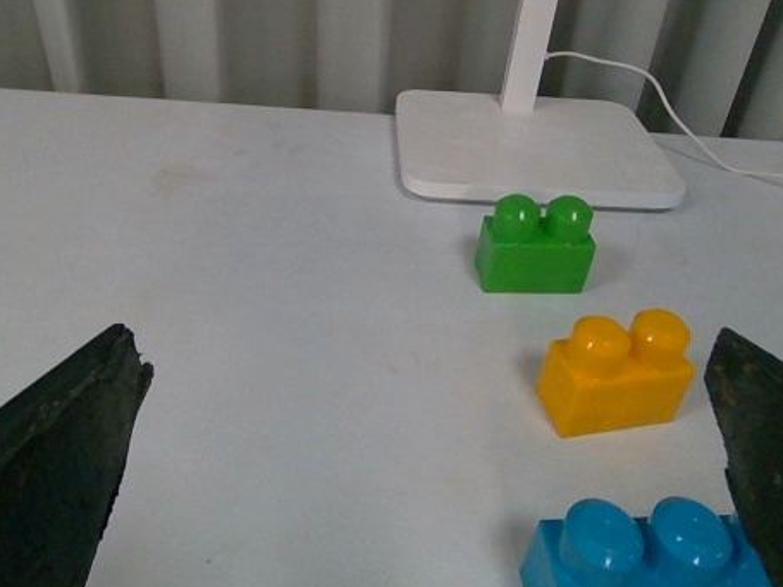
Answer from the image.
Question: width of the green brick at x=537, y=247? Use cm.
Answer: 7.0

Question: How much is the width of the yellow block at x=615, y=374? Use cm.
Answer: 7.2

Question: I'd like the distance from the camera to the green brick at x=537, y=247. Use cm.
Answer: 40.5

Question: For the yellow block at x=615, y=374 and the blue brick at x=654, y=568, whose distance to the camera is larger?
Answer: yellow block

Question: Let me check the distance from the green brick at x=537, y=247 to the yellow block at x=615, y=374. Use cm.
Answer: 10.4

